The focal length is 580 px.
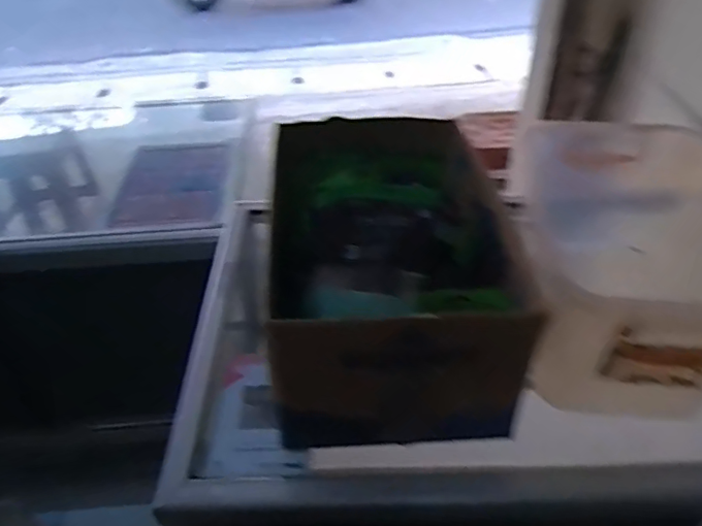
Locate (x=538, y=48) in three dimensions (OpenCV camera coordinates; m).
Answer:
(0.470, -0.537, 1.455)

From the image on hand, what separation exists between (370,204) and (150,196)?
1.815ft

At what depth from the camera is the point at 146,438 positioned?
1.274 m

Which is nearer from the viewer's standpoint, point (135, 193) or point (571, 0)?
point (135, 193)

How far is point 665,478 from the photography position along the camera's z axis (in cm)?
58.6

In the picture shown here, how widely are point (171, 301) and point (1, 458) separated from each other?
55.5cm

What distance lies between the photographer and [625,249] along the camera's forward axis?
79.6cm

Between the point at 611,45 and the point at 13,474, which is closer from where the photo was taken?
the point at 13,474

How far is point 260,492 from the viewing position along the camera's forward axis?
555 millimetres

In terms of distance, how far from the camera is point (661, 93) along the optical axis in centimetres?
140.1

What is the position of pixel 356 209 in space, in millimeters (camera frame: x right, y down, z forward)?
(6, -57, 620)

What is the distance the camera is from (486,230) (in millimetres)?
607

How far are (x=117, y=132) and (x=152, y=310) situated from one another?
164.4cm

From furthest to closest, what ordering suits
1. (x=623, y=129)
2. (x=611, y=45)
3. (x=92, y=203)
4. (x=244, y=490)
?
(x=92, y=203) > (x=611, y=45) > (x=623, y=129) > (x=244, y=490)

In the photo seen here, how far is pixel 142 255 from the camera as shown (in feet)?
3.114

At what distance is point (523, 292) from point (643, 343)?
11.2 cm

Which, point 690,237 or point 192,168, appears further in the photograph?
point 192,168

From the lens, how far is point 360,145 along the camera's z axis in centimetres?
70.3

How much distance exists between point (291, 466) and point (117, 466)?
877 millimetres

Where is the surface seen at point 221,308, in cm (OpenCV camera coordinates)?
(-16.3, 5.8, 72.9)

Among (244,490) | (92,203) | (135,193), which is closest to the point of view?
(244,490)

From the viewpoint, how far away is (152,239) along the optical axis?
0.945m

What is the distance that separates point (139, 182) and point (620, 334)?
82.3cm
